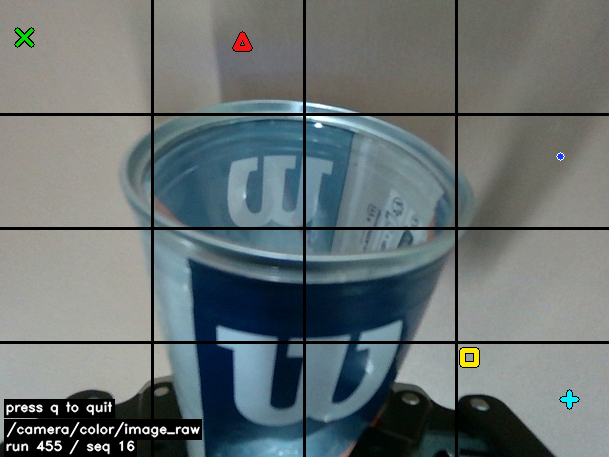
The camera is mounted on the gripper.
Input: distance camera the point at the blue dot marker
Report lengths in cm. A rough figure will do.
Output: 12 centimetres
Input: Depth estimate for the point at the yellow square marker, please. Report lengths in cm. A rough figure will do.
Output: 17 centimetres
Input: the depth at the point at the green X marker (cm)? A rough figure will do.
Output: 12 centimetres
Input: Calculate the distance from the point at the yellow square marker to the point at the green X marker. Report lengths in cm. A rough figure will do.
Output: 22 centimetres
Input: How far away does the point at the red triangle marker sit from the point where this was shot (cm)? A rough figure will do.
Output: 11 centimetres
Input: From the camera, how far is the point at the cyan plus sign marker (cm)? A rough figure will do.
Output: 18 centimetres
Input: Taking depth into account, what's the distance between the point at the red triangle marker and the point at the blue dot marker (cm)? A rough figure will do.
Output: 11 centimetres
